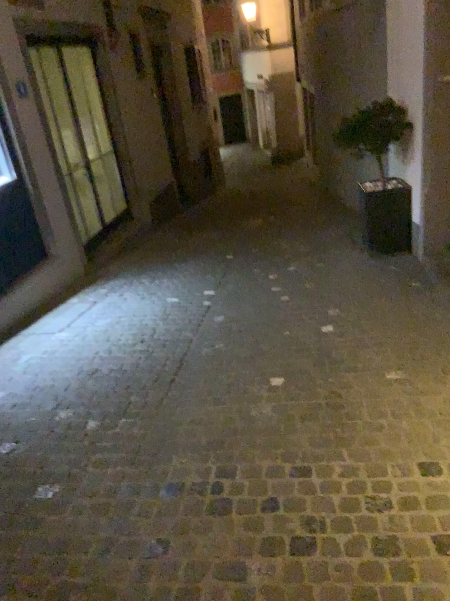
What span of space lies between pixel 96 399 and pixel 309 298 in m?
2.07

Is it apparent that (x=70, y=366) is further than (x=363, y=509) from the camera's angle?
Yes

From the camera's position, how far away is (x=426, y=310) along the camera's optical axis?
12.2 ft

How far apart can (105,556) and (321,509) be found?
0.85 metres

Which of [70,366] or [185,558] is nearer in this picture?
[185,558]

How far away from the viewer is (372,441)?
91.6 inches

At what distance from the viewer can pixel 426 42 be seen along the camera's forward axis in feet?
13.5

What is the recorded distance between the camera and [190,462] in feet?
7.87

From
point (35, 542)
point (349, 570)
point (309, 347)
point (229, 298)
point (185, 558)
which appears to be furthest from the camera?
point (229, 298)

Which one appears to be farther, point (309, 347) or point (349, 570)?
point (309, 347)

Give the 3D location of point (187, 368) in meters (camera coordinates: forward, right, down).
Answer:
(3.42, -0.25, 0.51)

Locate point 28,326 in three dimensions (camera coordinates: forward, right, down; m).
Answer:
(4.61, -1.80, 0.30)

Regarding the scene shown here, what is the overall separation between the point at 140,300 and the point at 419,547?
3.61 metres

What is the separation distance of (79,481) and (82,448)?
10.7 inches

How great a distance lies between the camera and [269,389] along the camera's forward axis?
117 inches

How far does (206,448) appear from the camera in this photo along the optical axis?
2.49 metres

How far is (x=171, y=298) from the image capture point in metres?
4.91

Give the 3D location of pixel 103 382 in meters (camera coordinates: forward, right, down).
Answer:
(3.33, -0.80, 0.59)

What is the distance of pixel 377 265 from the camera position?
16.1ft

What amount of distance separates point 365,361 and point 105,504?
5.67 ft

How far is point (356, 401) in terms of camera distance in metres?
2.68

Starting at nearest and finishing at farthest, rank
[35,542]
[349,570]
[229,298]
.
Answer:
[349,570], [35,542], [229,298]

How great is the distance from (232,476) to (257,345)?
4.76 ft
